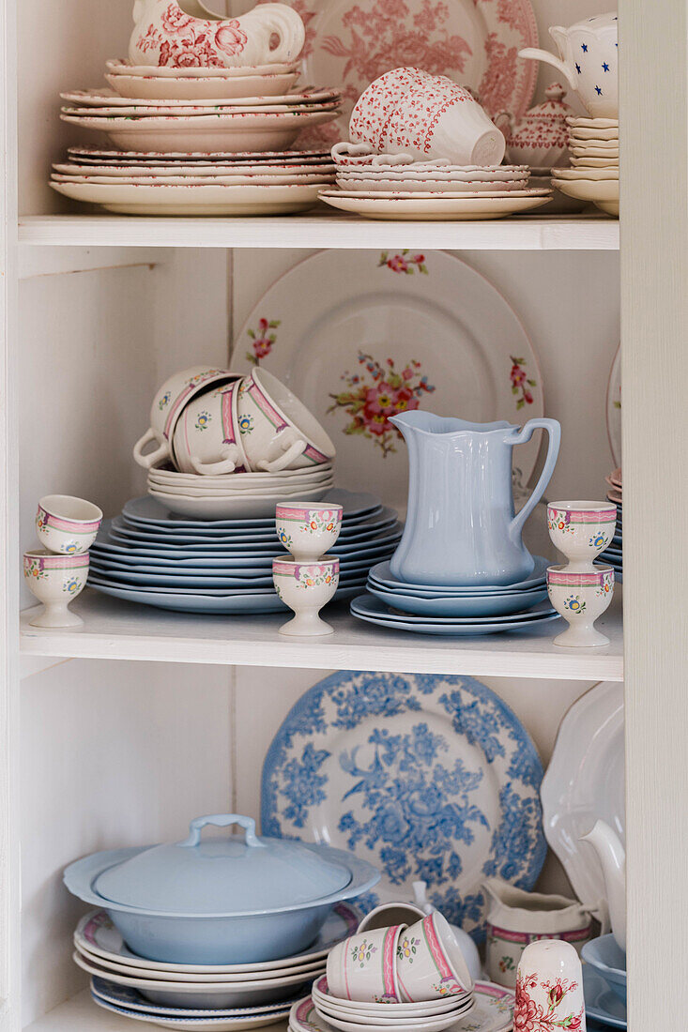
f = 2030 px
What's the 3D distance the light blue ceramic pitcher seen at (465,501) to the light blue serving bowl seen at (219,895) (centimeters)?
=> 38.6 cm
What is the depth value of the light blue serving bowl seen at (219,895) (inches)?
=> 65.2 in
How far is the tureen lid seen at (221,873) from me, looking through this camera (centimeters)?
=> 167.7 cm
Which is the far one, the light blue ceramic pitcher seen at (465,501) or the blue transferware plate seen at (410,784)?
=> The blue transferware plate
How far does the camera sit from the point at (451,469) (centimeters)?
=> 156.8 cm
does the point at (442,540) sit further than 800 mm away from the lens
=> Yes
